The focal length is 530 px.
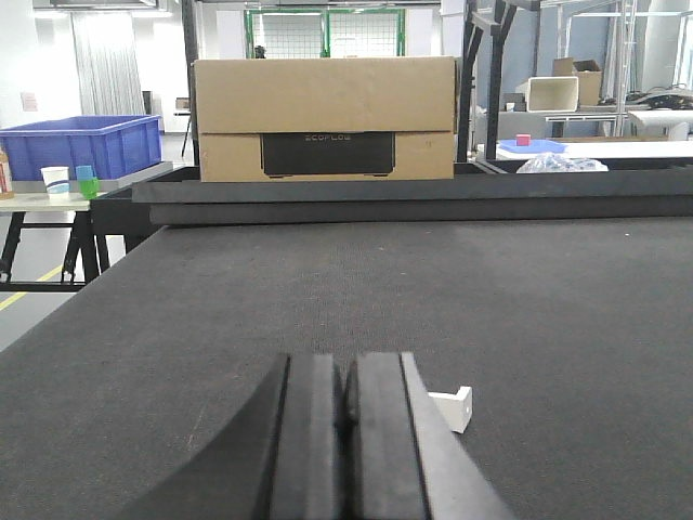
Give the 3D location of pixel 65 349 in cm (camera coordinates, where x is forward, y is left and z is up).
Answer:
(51.0, 25.6, -10.8)

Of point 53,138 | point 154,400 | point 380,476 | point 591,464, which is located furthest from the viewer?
point 53,138

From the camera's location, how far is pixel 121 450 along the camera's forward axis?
36.8 centimetres

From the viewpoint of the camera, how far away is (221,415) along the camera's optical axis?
406mm

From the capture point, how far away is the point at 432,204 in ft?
3.102

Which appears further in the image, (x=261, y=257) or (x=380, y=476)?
(x=261, y=257)

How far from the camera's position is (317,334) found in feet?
1.747

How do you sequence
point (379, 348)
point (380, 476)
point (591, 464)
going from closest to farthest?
point (380, 476) → point (591, 464) → point (379, 348)

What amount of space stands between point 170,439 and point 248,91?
0.672m

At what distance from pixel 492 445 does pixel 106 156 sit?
1.383 metres

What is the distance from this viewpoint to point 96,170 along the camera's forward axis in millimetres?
1481

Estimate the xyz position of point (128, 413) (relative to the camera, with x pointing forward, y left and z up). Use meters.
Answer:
(0.411, 0.158, -0.136)

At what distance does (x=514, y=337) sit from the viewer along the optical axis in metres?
0.521

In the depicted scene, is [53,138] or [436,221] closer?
[436,221]

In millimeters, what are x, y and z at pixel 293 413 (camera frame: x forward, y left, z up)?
(89, 7, -29)

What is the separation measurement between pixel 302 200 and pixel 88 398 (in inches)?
22.03

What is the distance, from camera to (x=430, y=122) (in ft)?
3.065

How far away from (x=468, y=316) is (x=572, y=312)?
0.113 metres

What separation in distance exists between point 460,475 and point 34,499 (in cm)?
34.3

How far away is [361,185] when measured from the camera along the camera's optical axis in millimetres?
929

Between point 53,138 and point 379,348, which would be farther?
point 53,138

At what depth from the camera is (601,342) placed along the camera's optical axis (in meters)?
0.508

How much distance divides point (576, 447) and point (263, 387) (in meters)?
0.337
